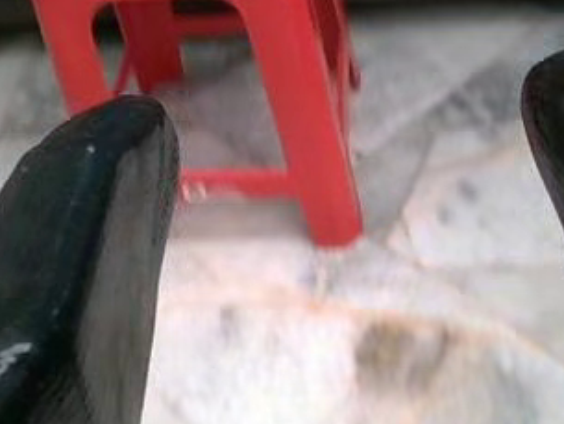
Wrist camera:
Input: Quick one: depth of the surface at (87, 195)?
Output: It's about 6.7 cm away.
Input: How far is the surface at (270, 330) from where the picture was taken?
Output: Depth: 88.2 cm.
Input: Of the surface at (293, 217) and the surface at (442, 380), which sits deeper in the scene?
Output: That's the surface at (293, 217).
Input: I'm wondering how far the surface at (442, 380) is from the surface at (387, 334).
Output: Approximately 7.9 cm.
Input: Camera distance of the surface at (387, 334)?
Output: Its depth is about 86.1 cm.
